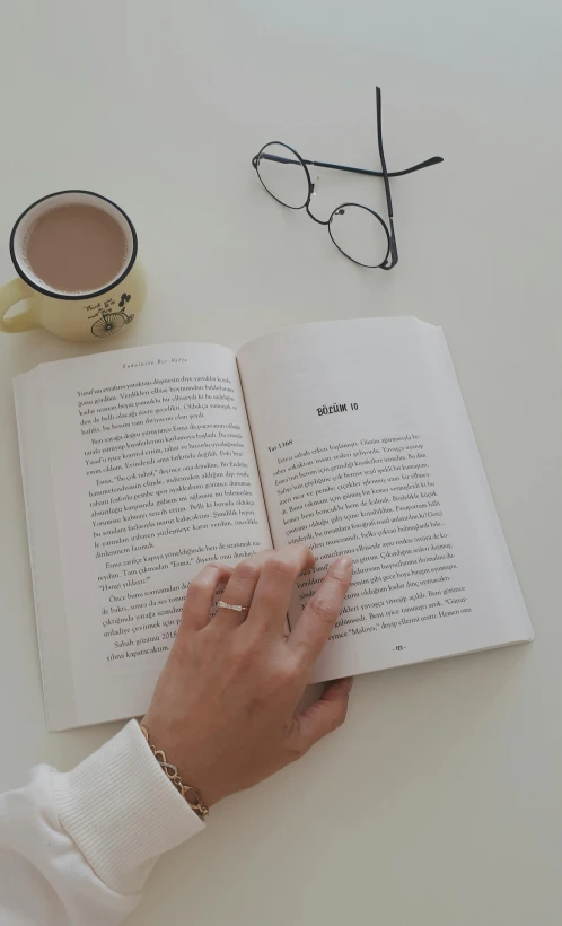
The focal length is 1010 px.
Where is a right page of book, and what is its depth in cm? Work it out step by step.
Location: (380, 490)
Opposite edges: (313, 324), (451, 653)
Size in the image = √((451 - 313)² + (653 - 324)²) = 357 px
True size ≈ 19.8 cm
Distance = focal length × true size / size in the image = 1010 × 19.8 / 357 = 56.0 cm
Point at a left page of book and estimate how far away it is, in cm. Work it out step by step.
Location: (130, 510)
Opposite edges: (86, 724), (167, 344)
Size in the image = √((167 - 86)² + (724 - 344)²) = 389 px
True size ≈ 21.3 cm
Distance = focal length × true size / size in the image = 1010 × 21.3 / 389 = 55.3 cm
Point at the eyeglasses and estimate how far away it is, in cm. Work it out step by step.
Location: (347, 216)
Opposite edges: (261, 150), (394, 236)
Size in the image = √((394 - 261)² + (236 - 150)²) = 158 px
True size ≈ 10.1 cm
Distance = focal length × true size / size in the image = 1010 × 10.1 / 158 = 64.6 cm
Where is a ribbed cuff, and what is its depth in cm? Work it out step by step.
Location: (122, 811)
Opposite edges: (106, 743), (140, 890)
Size in the image = √((140 - 106)² + (890 - 743)²) = 151 px
True size ≈ 7.3 cm
Distance = focal length × true size / size in the image = 1010 × 7.3 / 151 = 48.8 cm
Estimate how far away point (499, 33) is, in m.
0.700
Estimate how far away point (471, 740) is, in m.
0.531
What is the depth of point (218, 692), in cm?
50.1
